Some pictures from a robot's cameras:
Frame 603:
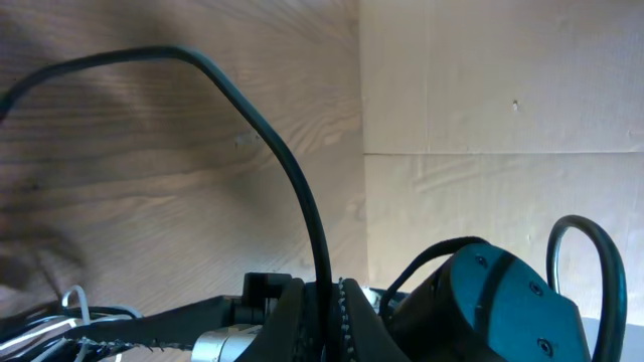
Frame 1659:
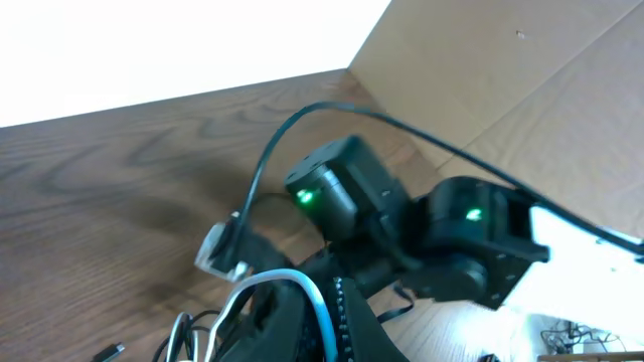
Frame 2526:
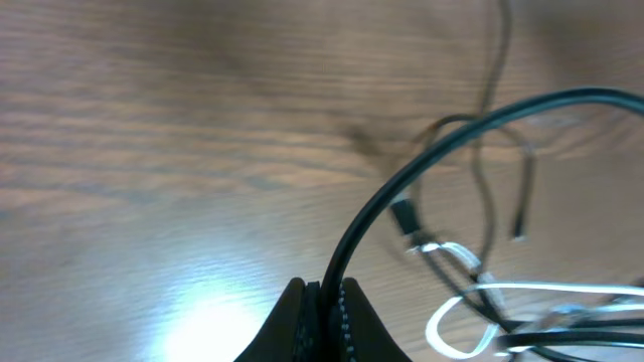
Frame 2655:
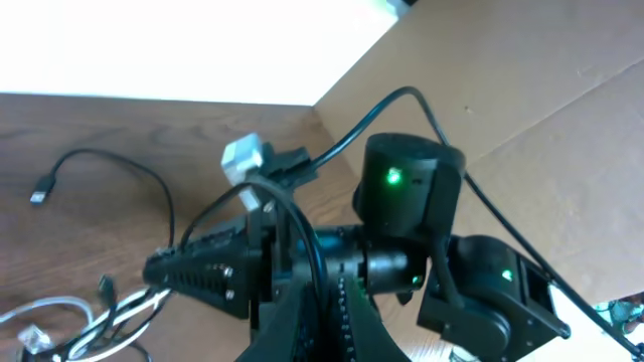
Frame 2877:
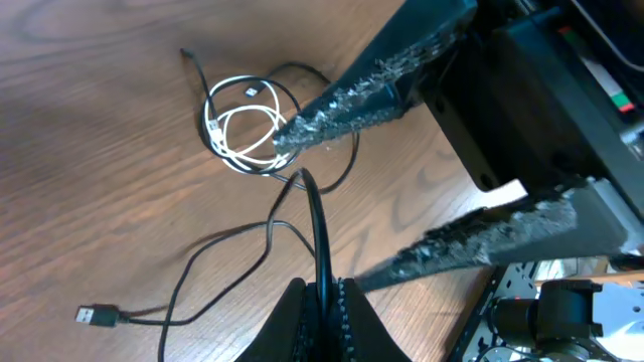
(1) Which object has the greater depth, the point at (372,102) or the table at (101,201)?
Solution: The table at (101,201).
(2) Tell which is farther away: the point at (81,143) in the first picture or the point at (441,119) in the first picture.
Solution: That's the point at (441,119) in the first picture.
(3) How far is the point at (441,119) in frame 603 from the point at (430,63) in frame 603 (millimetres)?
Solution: Around 136 mm.
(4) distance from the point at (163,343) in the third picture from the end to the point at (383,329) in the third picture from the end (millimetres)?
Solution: 226 mm
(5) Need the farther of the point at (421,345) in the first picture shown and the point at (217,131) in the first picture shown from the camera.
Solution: It's the point at (217,131) in the first picture shown.
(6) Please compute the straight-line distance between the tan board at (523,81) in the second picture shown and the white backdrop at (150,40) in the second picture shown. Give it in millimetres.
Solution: It comes to 749 mm.
